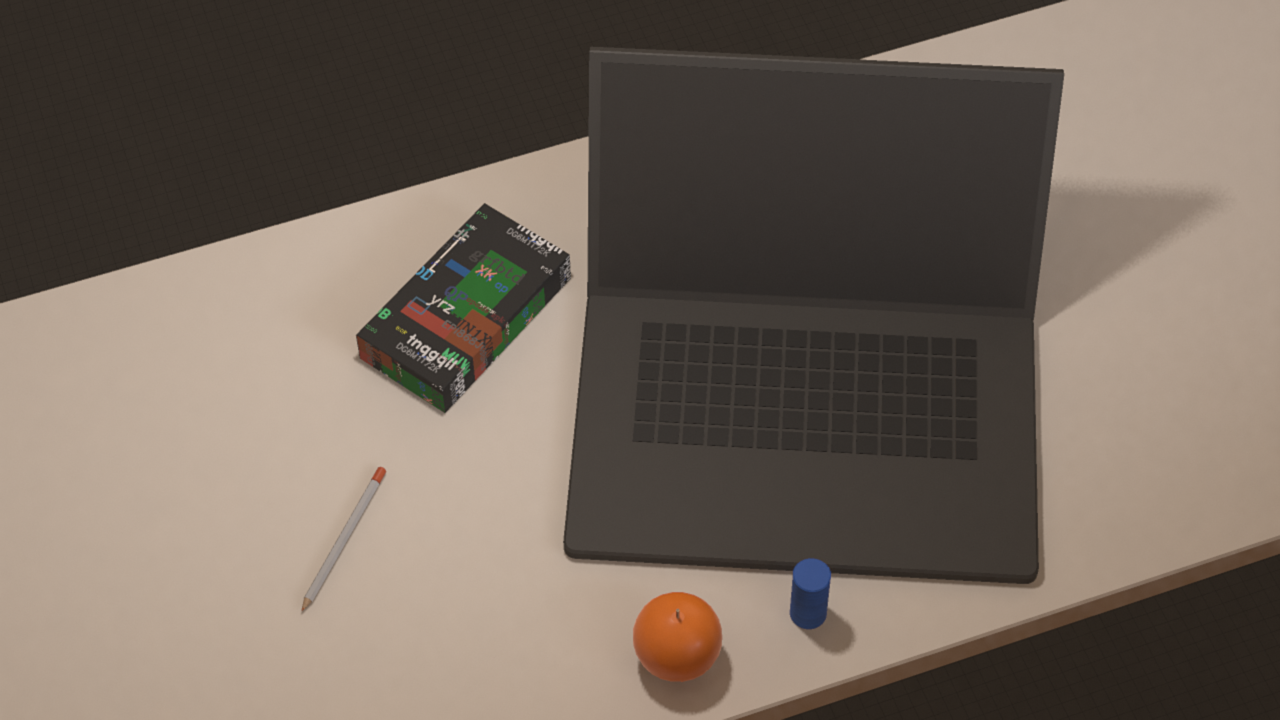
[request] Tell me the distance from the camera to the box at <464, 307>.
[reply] That's 202 centimetres.
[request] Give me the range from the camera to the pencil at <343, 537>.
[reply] 194 centimetres or so.
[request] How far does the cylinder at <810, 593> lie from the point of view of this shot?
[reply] The cylinder at <810, 593> sits about 185 centimetres away.
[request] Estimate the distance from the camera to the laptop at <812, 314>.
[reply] I'd say 204 centimetres.
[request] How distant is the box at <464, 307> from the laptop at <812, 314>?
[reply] roughly 28 centimetres
